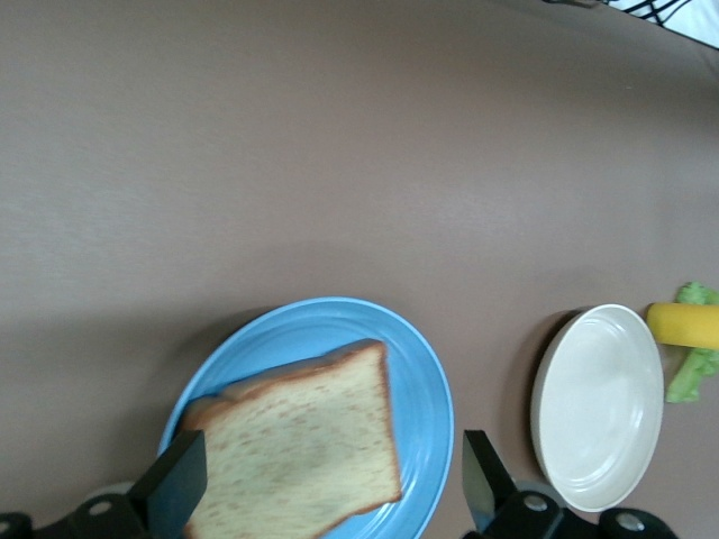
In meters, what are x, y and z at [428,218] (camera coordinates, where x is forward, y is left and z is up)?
(0.350, -0.052, 0.045)

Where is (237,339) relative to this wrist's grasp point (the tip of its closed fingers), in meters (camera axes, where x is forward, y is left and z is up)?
(0.089, 0.063, 0.024)

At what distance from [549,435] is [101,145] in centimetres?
43.2

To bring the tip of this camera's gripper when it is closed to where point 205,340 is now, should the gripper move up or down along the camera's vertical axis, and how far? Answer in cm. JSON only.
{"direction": "up", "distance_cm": 2.2}

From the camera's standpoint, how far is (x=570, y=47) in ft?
1.457

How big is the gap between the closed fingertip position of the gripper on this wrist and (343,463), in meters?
0.131

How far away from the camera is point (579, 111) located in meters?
0.451

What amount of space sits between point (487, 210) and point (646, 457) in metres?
0.334

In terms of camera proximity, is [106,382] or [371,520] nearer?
[106,382]

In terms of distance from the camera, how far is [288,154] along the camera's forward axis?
0.955 ft

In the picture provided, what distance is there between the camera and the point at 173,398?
254 millimetres

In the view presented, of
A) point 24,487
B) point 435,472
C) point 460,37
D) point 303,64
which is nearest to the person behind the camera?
point 24,487

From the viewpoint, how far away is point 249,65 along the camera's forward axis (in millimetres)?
278

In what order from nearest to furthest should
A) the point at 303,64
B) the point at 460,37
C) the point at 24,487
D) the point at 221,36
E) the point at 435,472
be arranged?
1. the point at 24,487
2. the point at 221,36
3. the point at 303,64
4. the point at 435,472
5. the point at 460,37

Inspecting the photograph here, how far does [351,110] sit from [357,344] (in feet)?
0.551

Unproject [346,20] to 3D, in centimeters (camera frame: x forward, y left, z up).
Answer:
(31.4, 1.2, 18.5)

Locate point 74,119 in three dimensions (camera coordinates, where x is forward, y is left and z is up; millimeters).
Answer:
(230, 154, 83)

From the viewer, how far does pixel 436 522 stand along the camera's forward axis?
35.2 centimetres

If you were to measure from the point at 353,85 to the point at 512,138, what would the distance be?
0.168 meters

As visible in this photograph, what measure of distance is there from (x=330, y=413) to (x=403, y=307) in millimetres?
102

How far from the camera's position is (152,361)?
0.248m

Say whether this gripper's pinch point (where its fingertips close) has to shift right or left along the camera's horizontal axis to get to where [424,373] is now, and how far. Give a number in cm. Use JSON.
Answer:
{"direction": "right", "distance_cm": 5.6}

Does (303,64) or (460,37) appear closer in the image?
(303,64)

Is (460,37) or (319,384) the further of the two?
(460,37)

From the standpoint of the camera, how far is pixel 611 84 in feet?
1.580

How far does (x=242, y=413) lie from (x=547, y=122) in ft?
1.256

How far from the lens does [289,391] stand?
26.5 centimetres
